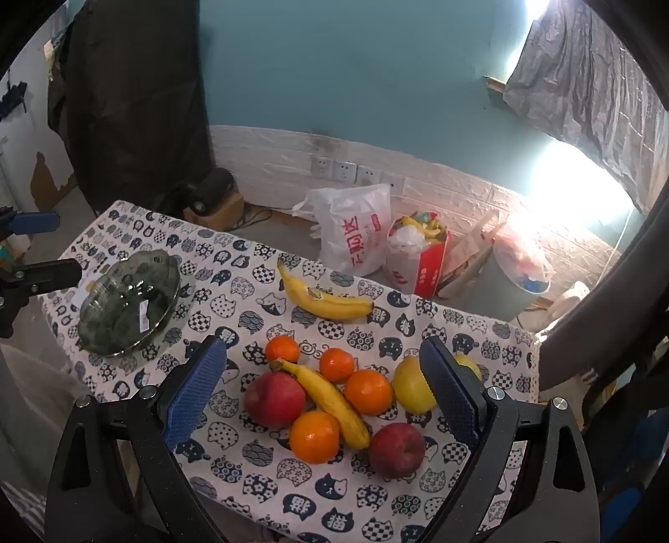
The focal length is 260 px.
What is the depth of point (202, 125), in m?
0.888
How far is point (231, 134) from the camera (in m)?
0.920
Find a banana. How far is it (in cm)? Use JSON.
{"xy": [326, 306], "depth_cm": 38.2}
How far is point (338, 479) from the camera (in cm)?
24.1
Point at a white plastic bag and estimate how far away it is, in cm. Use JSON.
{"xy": [354, 219], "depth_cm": 80.5}
